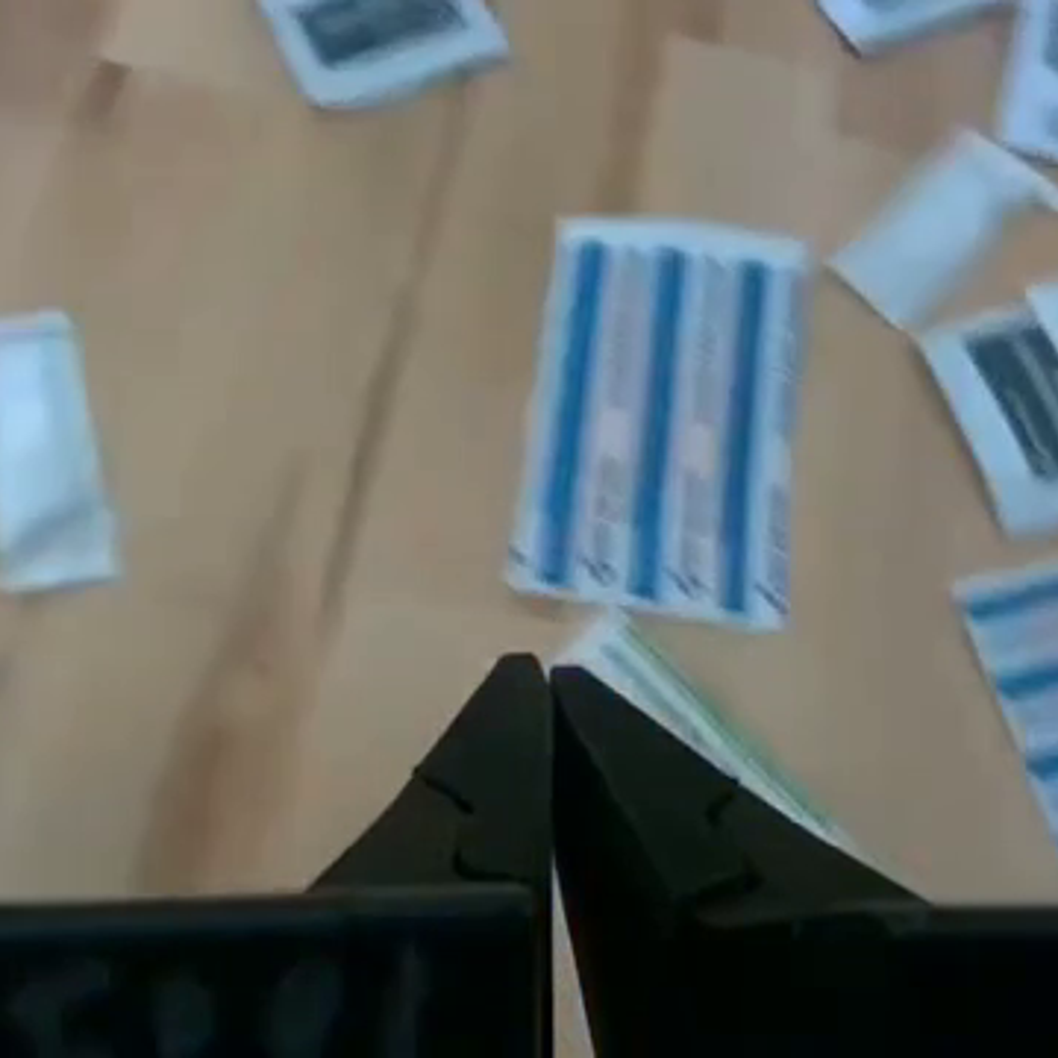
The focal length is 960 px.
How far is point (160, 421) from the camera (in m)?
0.193
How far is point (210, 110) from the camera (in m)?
0.219
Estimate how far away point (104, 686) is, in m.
0.175
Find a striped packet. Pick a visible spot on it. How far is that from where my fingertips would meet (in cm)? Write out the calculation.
Where the fingertips would meet: at (558, 703), depth ≈ 11.0 cm
Striped packet: at (659, 412), depth ≈ 20.1 cm
Forward = object depth - fingertip depth = 20.1 - 11.0 = 9.1 cm
Right of the fingertips ≈ 3.0 cm
Down from the fingertips ≈ -4.5 cm
Total distance = √(forward² + right² + down²) = √(9.1² + 3.0² + (-4.5)²) = 10.6 cm
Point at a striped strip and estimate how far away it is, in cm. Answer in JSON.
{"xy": [589, 268], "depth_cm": 21.1}
